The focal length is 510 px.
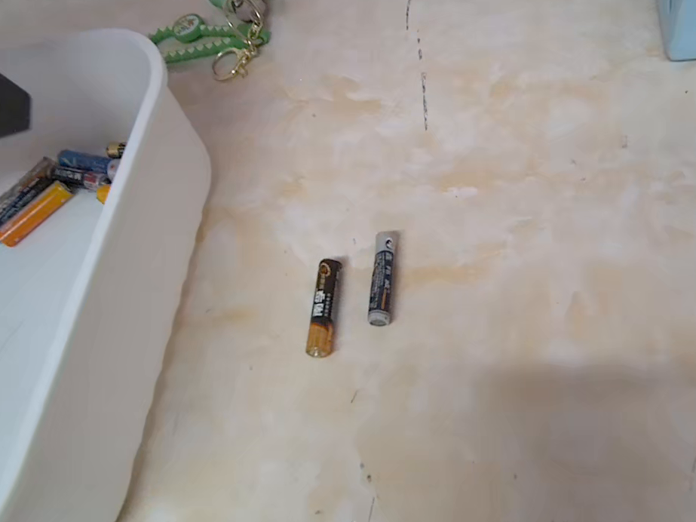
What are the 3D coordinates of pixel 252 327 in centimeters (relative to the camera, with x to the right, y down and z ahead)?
(-4.3, 3.0, 25.1)

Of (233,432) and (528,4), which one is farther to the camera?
(528,4)

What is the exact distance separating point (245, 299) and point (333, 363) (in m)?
0.059

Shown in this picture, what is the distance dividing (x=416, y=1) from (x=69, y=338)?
0.276m

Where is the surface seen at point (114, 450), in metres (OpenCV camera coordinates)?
(-0.090, 0.071, 0.213)

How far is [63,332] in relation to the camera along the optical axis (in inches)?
7.68

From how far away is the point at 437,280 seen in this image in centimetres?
23.2

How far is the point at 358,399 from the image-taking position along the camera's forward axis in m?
0.215

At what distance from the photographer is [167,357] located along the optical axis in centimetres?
25.7

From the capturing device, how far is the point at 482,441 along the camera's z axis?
0.190 metres

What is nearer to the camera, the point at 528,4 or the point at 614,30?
the point at 614,30

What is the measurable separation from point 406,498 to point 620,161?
17.8 cm

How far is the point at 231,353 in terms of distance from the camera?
9.73 inches

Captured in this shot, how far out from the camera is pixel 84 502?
0.647 feet

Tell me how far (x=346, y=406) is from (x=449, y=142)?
142mm

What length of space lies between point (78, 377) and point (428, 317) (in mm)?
135

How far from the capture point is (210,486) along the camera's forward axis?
217mm

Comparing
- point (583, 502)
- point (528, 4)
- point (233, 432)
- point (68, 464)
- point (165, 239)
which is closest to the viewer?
point (583, 502)

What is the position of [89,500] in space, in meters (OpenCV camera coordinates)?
(-0.093, 0.083, 0.199)

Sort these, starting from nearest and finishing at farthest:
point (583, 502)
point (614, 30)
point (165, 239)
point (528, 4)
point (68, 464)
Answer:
point (583, 502), point (68, 464), point (165, 239), point (614, 30), point (528, 4)

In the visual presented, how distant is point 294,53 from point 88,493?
0.861ft

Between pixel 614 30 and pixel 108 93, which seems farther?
pixel 108 93

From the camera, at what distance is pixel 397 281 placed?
239 mm
